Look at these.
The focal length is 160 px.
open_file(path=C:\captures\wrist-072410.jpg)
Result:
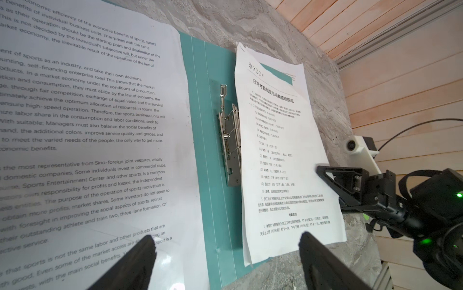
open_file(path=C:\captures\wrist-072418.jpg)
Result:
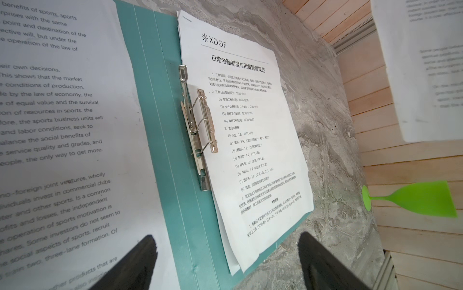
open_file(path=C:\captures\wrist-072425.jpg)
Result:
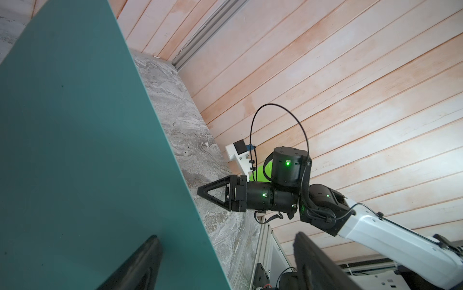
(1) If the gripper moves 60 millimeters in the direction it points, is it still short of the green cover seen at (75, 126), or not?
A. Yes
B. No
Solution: B.
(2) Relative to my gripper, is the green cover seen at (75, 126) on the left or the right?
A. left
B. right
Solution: A.
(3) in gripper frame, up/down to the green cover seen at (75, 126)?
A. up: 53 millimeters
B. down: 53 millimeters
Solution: A.
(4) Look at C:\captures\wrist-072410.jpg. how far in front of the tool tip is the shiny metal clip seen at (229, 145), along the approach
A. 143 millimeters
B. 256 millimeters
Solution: A.
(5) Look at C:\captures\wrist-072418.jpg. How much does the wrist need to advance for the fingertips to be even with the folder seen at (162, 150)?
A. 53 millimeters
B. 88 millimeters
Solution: B.
